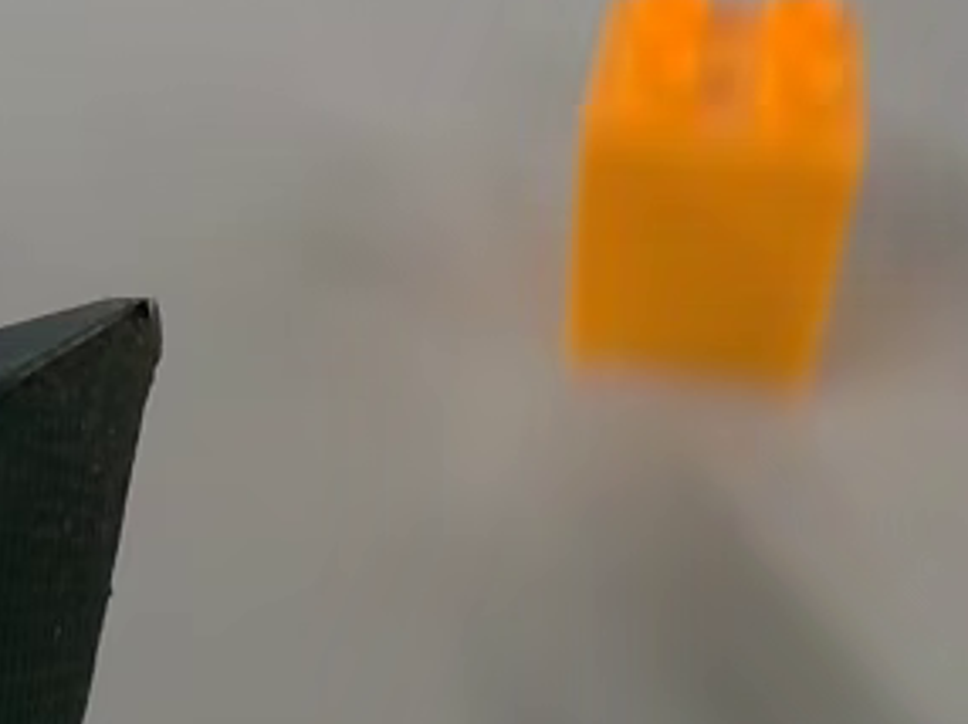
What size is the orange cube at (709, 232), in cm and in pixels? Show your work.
Actual span ~ 4.9 cm
Edge pixels: (691, 378), (738, 2)
Span in the image = sqrt((738 - 691)**2 + (378 - 2)**2) = 379 px
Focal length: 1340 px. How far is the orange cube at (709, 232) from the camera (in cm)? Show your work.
Distance from the camera = focal length * actual span / span in the image = 1340 * 4.9 / 379 = 17.3 cm
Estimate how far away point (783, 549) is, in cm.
15.3
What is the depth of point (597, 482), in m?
0.16
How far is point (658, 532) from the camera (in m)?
0.15
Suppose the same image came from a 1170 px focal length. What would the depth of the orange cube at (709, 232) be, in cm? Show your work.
Distance from the camera = focal length * actual span / span in the image = 1170 * 4.9 / 379 = 15.1 cm
